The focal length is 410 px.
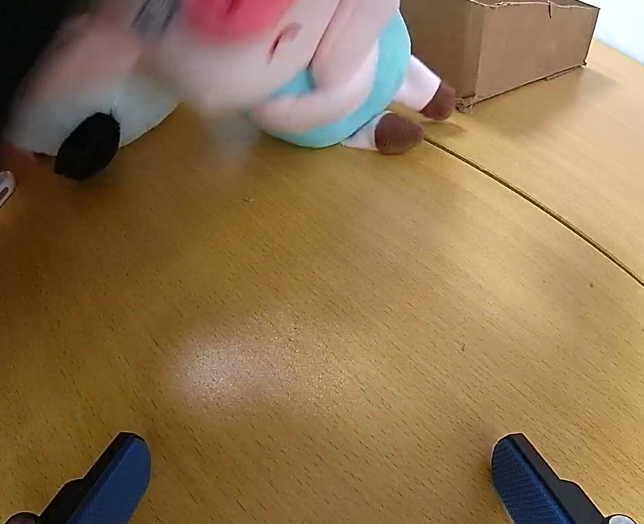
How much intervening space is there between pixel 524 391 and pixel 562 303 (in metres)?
0.049

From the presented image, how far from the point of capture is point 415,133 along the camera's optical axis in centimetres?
21.0

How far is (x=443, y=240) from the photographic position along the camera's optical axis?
17.2 centimetres

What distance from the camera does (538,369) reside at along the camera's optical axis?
128 mm

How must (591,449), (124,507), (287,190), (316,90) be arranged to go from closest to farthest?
(124,507) → (591,449) → (316,90) → (287,190)

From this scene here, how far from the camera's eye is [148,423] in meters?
0.117

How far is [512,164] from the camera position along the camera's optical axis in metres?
0.217

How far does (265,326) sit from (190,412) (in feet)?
0.133

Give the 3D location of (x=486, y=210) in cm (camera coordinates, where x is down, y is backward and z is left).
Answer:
(-2.7, -18.7, -7.9)

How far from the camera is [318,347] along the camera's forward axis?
137 millimetres

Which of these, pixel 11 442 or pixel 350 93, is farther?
pixel 350 93

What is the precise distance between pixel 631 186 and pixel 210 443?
0.285m

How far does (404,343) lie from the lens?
0.137 meters

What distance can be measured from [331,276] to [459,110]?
17.6 cm

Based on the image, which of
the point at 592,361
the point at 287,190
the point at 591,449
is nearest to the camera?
the point at 591,449

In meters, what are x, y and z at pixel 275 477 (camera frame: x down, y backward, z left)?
(0.062, -0.106, 0.014)

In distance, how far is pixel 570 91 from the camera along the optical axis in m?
0.323

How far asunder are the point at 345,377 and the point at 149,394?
0.218ft

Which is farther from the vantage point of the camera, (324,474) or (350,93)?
(350,93)

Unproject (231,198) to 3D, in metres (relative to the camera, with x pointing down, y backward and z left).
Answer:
(-0.031, -0.194, 0.043)

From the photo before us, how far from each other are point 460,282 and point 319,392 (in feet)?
0.236

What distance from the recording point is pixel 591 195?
0.663ft
